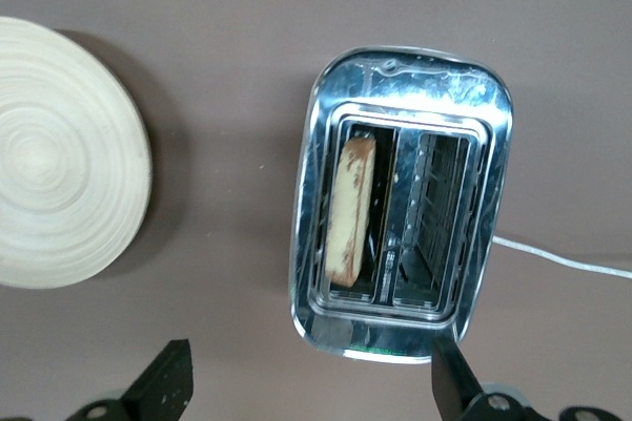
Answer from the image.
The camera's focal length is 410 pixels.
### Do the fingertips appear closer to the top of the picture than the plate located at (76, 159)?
no

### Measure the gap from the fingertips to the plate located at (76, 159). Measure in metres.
around 0.443 m

